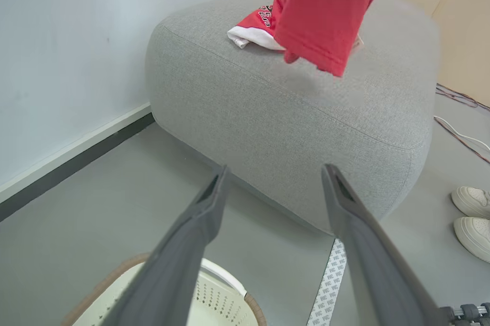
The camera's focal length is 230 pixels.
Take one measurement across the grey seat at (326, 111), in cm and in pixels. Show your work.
Physical span ≈ 56.5 cm
Endpoints: (152, 109), (431, 113)
Apparent span = √((431 - 152)² + (113 - 109)²) = 279 px
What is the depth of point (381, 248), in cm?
7.3
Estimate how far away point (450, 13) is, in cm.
102.4
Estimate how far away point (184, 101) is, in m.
0.447
